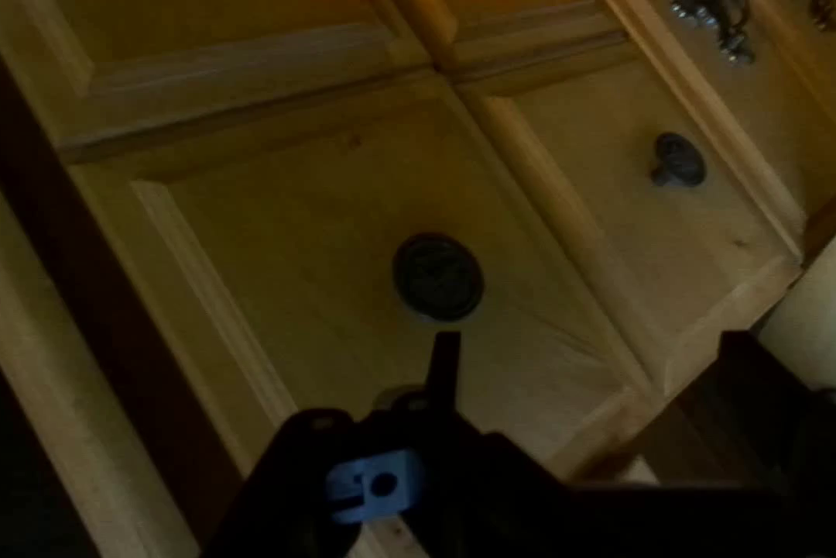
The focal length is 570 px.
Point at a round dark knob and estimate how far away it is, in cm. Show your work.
Position in the image: (436, 276)
Opposite edges: (420, 313), (456, 240)
Size in the image = sqrt((456 - 420)^2 + (313 - 240)^2) = 81 px
True size ≈ 2.8 cm
Distance from the camera = focal length * true size / size in the image = 570 * 2.8 / 81 = 19.7 cm
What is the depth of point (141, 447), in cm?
14.8
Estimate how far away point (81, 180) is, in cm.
17.0
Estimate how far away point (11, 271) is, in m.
0.152
